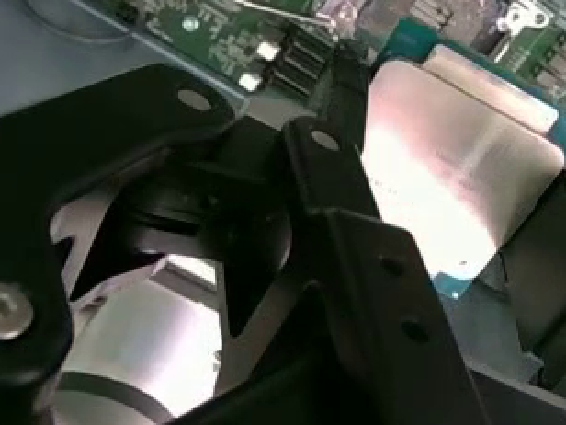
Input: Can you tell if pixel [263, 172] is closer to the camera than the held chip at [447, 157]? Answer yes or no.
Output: Yes
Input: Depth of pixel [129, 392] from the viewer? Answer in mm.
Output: About 442 mm
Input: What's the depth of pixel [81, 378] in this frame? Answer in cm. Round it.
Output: About 44 cm
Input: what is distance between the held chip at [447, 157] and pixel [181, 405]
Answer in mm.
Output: About 355 mm
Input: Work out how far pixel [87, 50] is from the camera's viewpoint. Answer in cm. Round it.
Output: About 36 cm
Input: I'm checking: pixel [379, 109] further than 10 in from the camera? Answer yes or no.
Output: No
